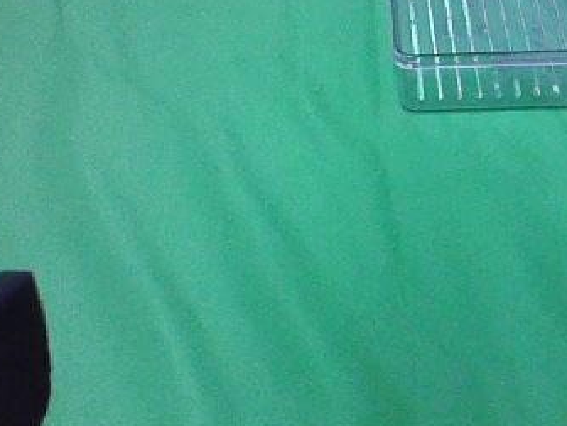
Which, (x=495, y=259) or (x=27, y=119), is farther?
(x=27, y=119)

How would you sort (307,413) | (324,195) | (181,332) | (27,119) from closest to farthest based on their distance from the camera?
(307,413)
(181,332)
(324,195)
(27,119)

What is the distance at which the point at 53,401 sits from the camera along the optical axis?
15.12 inches

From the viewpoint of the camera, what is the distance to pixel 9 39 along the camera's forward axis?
0.504 meters

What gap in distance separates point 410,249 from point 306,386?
0.082 m

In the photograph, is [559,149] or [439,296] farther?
[559,149]

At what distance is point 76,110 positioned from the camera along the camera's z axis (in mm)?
471

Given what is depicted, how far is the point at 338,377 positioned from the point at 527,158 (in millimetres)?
153

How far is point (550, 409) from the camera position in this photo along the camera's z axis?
361 millimetres

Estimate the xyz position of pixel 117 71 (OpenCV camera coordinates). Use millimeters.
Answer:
(-95, -81, 485)

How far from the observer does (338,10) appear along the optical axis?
0.499 m

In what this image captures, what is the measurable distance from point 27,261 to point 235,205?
10.0 cm

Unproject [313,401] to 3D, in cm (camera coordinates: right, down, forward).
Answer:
(1.3, 8.0, 37.3)

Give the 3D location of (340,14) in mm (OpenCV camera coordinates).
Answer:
(34, -120, 498)

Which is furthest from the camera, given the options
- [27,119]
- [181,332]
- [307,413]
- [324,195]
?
[27,119]

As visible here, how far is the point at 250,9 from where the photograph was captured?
0.505 meters

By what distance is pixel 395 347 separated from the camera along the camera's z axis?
0.382m

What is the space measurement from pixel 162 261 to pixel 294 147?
0.294ft

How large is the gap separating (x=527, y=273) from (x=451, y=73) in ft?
0.395

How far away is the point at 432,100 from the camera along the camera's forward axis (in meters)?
0.453

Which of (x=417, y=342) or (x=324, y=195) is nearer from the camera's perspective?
(x=417, y=342)

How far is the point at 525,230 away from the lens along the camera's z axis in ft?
1.337

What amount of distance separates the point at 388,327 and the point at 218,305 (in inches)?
3.13
